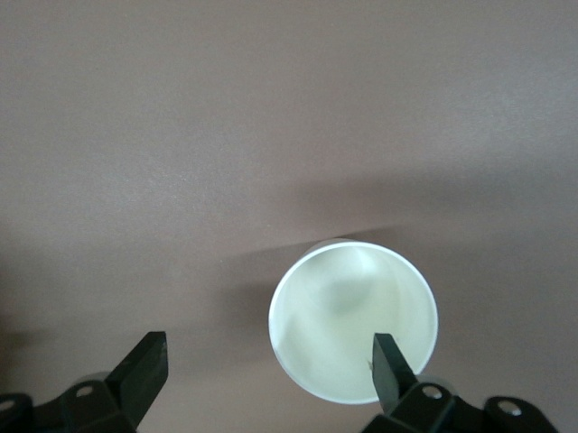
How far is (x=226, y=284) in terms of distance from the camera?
0.808 ft

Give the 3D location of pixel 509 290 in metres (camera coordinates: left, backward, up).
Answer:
(-0.150, -0.238, -0.048)

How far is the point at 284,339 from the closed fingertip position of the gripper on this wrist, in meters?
0.015

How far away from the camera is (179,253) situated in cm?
24.6

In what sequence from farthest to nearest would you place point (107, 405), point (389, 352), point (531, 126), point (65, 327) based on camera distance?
point (65, 327) → point (531, 126) → point (389, 352) → point (107, 405)

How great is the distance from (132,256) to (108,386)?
146 millimetres

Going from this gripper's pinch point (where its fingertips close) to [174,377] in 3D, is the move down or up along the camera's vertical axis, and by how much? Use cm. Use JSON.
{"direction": "down", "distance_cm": 5.3}

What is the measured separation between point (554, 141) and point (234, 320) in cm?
24.8

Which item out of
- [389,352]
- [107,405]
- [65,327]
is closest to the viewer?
[107,405]

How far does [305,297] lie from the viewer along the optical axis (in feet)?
0.775

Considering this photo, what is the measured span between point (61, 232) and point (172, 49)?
5.92 inches

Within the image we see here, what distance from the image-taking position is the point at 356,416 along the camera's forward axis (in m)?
0.251

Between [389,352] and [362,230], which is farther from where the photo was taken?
[362,230]

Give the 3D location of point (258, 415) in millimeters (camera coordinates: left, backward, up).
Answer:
(24, -254, -142)

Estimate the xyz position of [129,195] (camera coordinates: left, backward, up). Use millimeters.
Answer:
(113, -243, 18)

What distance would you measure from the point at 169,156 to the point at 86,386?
16.3cm

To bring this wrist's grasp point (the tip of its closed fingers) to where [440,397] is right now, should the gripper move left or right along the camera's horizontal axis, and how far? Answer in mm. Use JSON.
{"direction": "right", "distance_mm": 54}

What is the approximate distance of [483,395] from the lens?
24.5 centimetres

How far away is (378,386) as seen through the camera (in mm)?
140

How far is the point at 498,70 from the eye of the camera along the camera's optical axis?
226 millimetres

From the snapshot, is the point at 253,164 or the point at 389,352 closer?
the point at 389,352

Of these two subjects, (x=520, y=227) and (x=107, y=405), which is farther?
(x=520, y=227)

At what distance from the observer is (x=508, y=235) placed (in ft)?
0.772

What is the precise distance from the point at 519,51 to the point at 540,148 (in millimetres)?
64

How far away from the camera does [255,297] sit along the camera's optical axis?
246mm

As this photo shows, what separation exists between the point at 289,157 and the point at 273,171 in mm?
15

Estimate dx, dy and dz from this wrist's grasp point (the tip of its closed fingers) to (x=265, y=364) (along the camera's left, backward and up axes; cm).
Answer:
(0.8, -8.6, -4.2)
